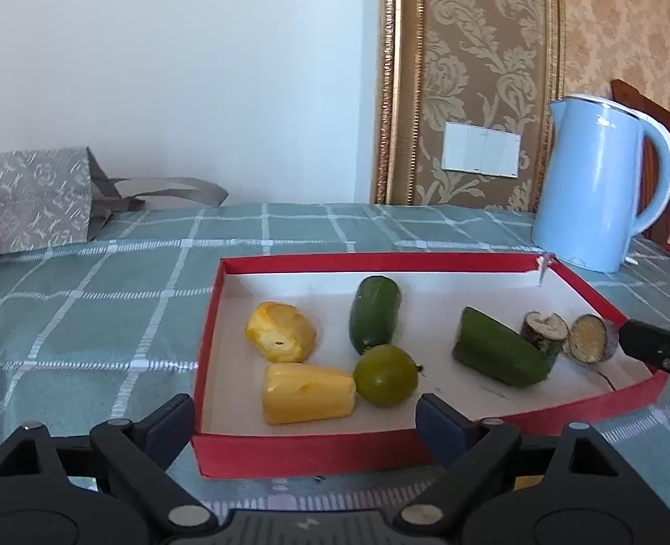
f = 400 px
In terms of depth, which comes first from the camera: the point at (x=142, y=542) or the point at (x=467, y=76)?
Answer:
The point at (x=142, y=542).
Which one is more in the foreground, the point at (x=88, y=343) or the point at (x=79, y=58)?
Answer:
The point at (x=88, y=343).
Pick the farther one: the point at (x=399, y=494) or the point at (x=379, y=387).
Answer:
The point at (x=379, y=387).
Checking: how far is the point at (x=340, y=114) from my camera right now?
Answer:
~718 mm.
